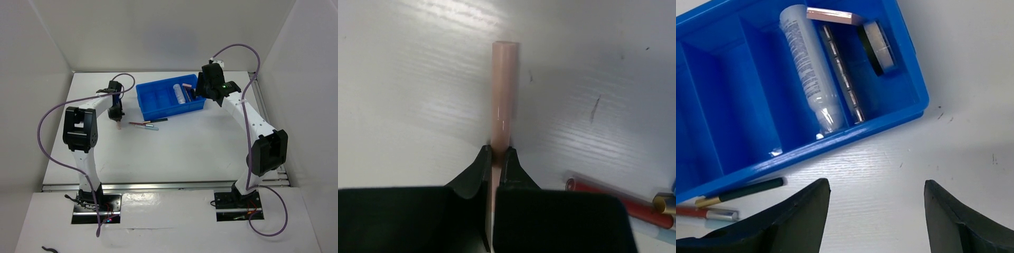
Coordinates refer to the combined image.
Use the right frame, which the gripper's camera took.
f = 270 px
The width across the round compact seen at (x=878, y=48) works out to 2.6 cm.
At its longest, the round compact seen at (x=878, y=48) measures roughly 5.7 cm.
Of the dark pencil seen at (x=749, y=191) and the long brown palette seen at (x=842, y=72), the shallower in depth is the long brown palette.
Between the long brown palette seen at (x=842, y=72) and the round compact seen at (x=878, y=48), the distance is 4.9 cm.
